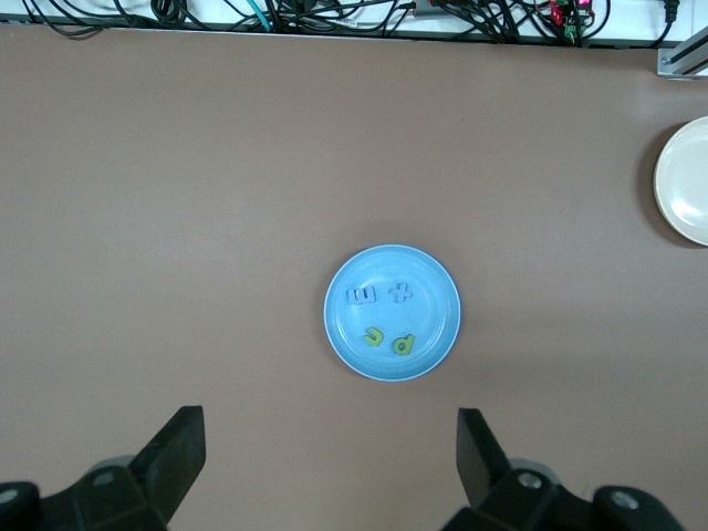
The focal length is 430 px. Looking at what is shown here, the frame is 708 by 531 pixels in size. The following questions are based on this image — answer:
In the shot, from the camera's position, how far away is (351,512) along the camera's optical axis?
0.649 m

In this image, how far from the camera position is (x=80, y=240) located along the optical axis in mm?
643

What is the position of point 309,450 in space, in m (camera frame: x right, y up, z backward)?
(-0.073, -0.274, -0.648)

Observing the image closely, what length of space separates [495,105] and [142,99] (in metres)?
0.540

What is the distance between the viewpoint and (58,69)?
0.644 metres

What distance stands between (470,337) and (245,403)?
356 mm

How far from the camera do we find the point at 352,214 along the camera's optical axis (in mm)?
652

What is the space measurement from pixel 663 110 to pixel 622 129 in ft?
0.239

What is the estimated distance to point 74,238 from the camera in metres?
0.642

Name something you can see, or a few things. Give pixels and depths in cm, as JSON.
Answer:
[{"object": "blue plate", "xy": [394, 313], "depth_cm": 64.6}]

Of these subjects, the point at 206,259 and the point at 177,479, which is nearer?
the point at 177,479

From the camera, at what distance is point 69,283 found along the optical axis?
0.641m

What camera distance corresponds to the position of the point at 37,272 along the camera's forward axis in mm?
641

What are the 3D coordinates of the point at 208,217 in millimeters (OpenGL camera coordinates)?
(-225, 80, -647)

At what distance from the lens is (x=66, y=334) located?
2.102 feet

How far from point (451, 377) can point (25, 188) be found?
2.316ft

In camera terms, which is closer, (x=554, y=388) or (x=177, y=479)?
(x=177, y=479)
